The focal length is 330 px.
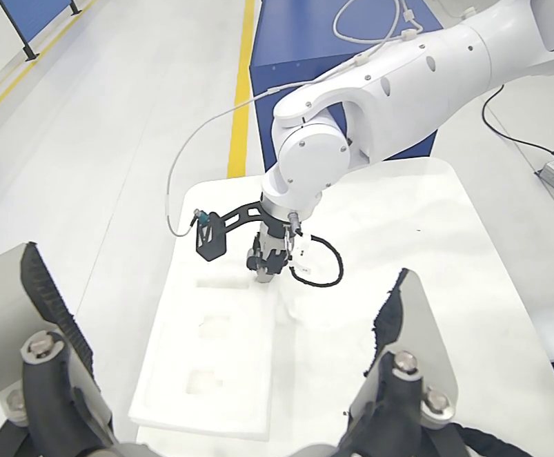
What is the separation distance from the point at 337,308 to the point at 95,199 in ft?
5.486

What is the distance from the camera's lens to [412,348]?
0.095m

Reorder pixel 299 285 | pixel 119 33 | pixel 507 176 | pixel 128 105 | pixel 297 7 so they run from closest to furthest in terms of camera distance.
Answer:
pixel 299 285 < pixel 297 7 < pixel 507 176 < pixel 128 105 < pixel 119 33

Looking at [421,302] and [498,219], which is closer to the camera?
[421,302]

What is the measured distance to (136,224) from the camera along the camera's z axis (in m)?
1.606

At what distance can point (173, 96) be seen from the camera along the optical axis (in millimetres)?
2413

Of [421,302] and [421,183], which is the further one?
[421,183]

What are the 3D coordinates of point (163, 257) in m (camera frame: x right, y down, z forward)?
(-0.515, 0.131, 1.450)

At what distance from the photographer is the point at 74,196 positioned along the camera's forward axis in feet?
5.911

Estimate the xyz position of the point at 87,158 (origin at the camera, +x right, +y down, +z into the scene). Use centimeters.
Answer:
(-122.3, -46.4, 203.2)

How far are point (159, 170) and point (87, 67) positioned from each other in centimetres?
201.7

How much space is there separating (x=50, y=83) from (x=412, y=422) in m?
3.872

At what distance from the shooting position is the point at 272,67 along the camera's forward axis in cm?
72.0

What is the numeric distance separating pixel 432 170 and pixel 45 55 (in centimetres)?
444.6

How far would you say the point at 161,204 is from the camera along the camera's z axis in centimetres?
168.3

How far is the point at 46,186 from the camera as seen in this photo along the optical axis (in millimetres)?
1895

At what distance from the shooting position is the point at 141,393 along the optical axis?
0.448 metres

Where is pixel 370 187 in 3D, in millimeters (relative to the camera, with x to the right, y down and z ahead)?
(199, -87, 750)

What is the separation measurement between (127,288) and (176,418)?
1054 mm

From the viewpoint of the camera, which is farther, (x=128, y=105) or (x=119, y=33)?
(x=119, y=33)

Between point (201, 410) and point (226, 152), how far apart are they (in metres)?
1.640

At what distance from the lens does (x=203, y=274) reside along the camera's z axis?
59.7 cm

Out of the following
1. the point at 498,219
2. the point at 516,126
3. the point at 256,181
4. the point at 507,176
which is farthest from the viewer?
the point at 516,126
